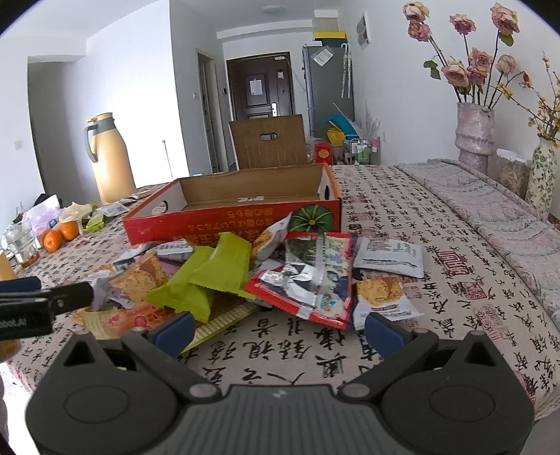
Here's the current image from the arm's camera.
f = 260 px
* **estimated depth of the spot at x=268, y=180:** 0.527 metres
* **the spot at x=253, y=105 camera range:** 4.271 metres
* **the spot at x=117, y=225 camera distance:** 0.537 metres
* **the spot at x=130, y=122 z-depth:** 2.455 metres
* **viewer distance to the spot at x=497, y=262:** 0.272 metres
